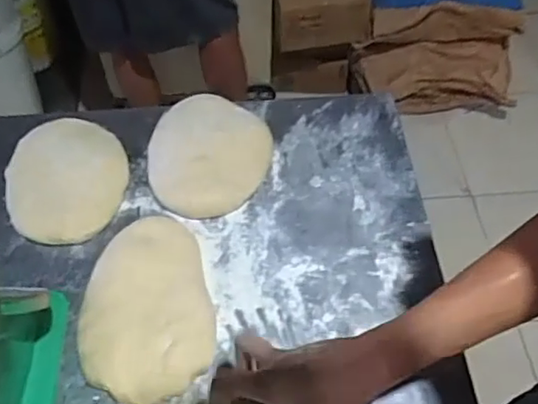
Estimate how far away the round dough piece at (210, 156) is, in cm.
75.2
